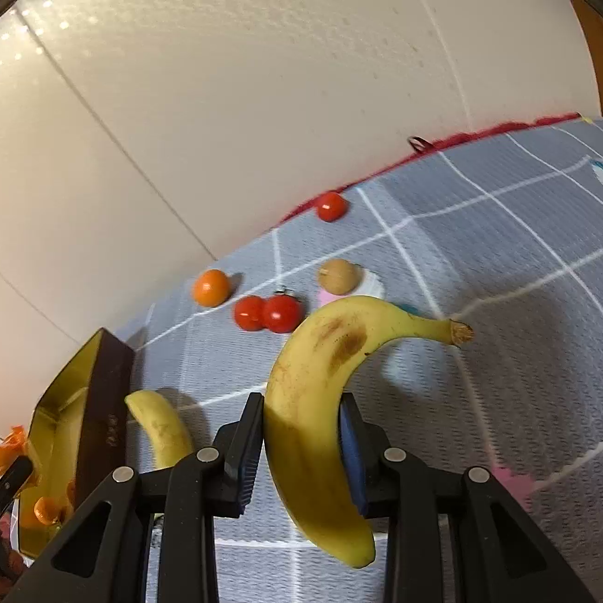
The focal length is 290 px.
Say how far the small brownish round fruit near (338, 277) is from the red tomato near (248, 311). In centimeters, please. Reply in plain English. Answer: The distance from the small brownish round fruit near (338, 277) to the red tomato near (248, 311) is 7.3 cm.
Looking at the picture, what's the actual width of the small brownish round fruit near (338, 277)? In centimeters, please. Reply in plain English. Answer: The real width of the small brownish round fruit near (338, 277) is roughly 2.9 cm.
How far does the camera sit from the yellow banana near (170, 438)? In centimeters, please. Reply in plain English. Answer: The distance between the lens and the yellow banana near (170, 438) is 16.8 cm.
